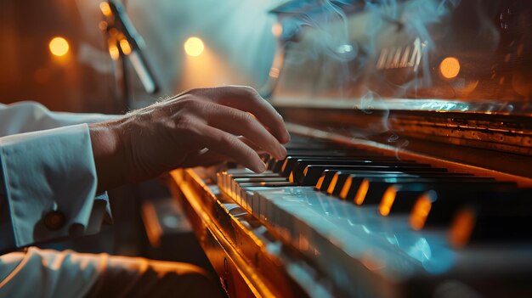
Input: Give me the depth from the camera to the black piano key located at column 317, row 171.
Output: 40.6 centimetres
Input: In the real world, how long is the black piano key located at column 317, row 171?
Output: 8.5 centimetres
